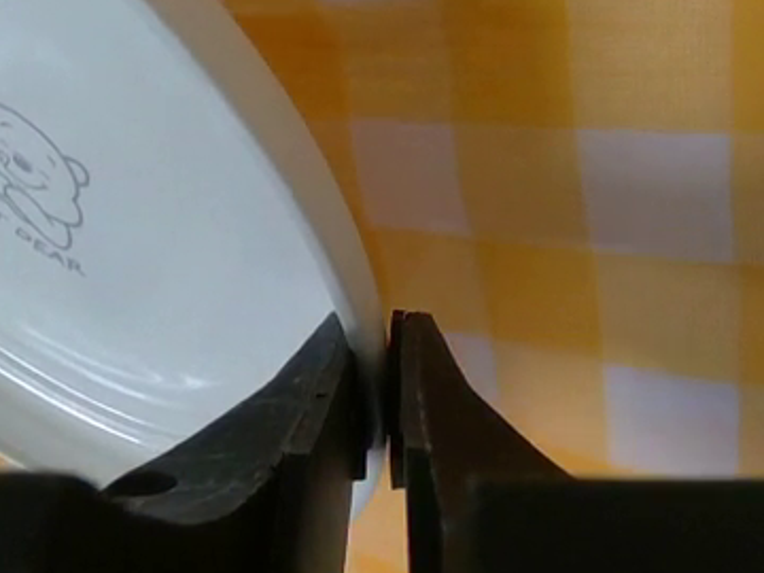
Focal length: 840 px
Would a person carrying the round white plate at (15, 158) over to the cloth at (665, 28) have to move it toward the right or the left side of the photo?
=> right
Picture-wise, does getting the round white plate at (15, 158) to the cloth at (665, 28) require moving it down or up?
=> up
